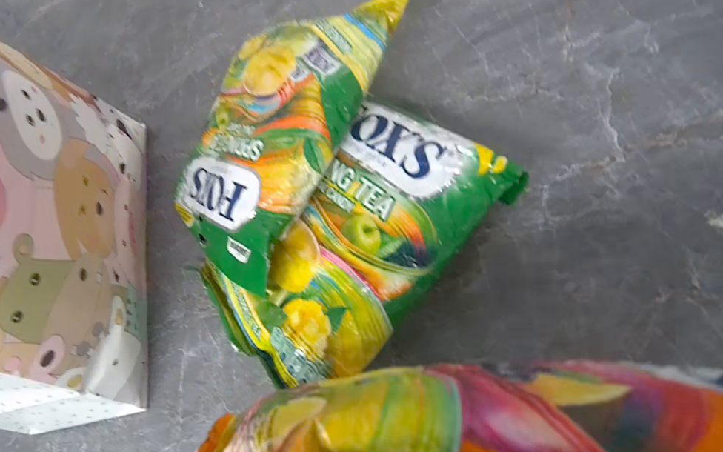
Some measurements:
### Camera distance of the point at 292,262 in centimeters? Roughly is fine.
25

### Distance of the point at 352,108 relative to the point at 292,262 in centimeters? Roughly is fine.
8

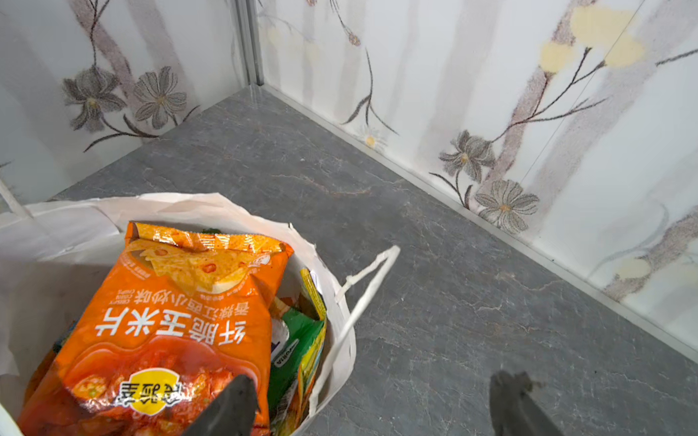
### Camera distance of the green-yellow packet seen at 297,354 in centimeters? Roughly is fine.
25

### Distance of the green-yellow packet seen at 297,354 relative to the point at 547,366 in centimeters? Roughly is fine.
39

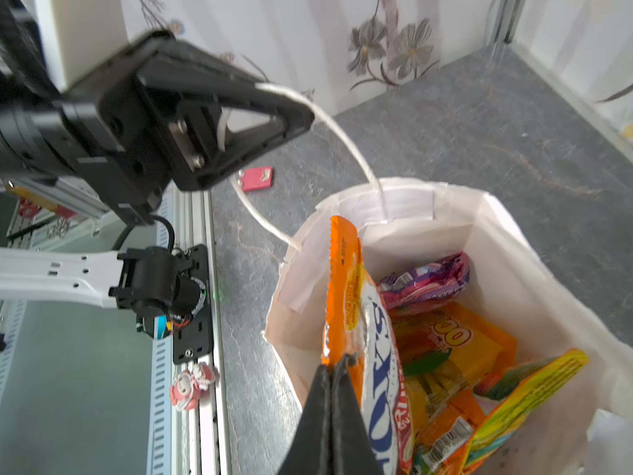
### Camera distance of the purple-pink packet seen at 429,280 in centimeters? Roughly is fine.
27

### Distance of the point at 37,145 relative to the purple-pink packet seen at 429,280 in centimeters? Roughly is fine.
30

